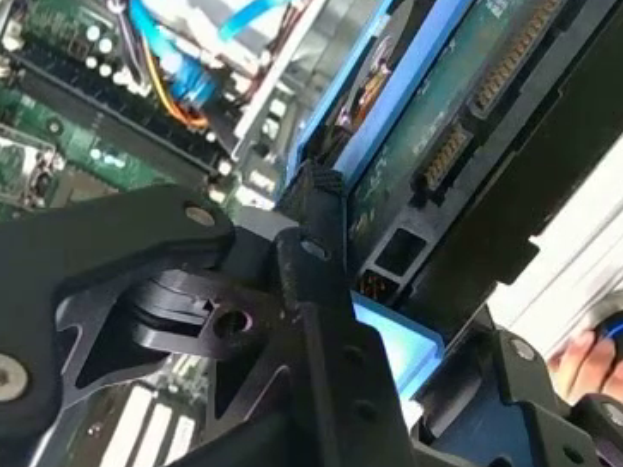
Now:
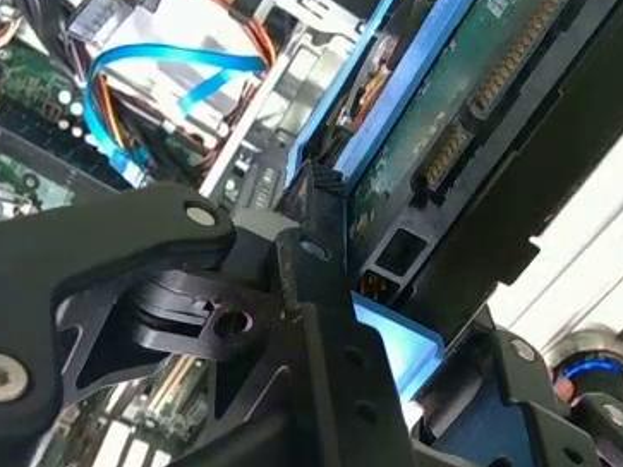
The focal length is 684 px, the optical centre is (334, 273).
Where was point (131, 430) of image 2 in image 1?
[153, 395]
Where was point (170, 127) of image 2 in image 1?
[208, 58]
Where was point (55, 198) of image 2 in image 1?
[79, 145]
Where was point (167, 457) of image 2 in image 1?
[189, 427]
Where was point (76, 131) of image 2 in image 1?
[104, 69]
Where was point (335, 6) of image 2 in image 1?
out of view
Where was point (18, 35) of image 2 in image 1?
out of view
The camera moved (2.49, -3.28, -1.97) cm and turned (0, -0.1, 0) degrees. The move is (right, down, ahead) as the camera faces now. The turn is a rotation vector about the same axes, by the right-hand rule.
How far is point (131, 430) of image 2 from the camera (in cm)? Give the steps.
In image 1: (153, 395)
Lens distortion: small
Corrected for the turn = (153, 395) rotated by (0, 0.1, 0) degrees = (154, 395)
Disparity in y = 395 − 430 = -35 px
Pixels from centre = 395 − 273 = 122 px
Depth = (focal length × move down − pixels from centre × move ahead) / disparity = (684 × (-3.28) − 122 × (-1.97)) / (-35) = (-2243.52 − (-240.34)) / (-35) = -2003.18 / (-35) = 57.2 cm
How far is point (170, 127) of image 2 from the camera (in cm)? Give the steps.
In image 1: (208, 58)
Lens distortion: small
Corrected for the turn = (208, 58) rotated by (0, 0.1, 0) degrees = (209, 58)
Disparity in y = 58 − 127 = -69 px
Pixels from centre = 58 − 273 = -215 px
Depth = (focal length × move down − pixels from centre × move ahead) / disparity = (684 × (-3.28) − (-215) × (-1.97)) / (-69) = (-2243.52 − 423.55) / (-69) = -2667.07 / (-69) = 38.7 cm
